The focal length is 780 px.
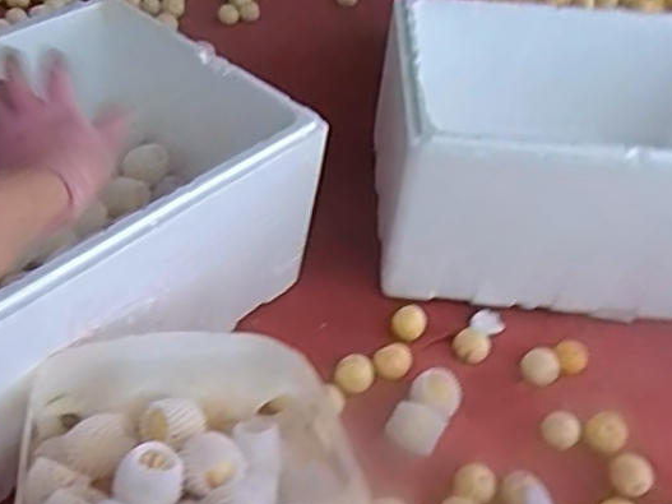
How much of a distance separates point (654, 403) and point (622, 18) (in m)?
0.646

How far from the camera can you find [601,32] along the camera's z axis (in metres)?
1.382

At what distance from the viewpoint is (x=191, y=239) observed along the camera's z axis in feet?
2.913

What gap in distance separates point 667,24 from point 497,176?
0.520 metres

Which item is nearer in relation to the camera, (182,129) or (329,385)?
(329,385)

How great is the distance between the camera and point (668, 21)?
1.364m

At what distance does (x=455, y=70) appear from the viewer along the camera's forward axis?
138.1cm

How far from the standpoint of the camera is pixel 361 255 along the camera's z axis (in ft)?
4.293

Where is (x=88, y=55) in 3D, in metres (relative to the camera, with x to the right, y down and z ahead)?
(-0.367, -0.291, 1.129)

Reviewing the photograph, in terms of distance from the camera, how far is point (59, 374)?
2.667 ft

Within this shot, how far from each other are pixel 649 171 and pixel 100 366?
0.747m

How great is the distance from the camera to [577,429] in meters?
1.091

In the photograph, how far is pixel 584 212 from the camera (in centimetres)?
112.5

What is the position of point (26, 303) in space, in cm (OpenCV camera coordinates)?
(-29.7, 4.9, 73.1)

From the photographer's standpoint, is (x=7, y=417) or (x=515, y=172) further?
(x=515, y=172)

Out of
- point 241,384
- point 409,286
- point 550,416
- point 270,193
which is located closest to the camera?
point 241,384

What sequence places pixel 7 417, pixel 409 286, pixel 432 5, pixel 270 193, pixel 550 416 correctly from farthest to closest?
pixel 432 5 → pixel 409 286 → pixel 550 416 → pixel 270 193 → pixel 7 417

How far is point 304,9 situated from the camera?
6.398 feet

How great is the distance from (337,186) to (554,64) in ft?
1.427

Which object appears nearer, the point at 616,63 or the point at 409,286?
the point at 409,286

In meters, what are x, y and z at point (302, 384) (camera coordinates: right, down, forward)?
(-0.039, 0.149, 0.885)

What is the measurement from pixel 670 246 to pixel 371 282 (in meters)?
0.434

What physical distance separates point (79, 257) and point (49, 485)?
0.224m
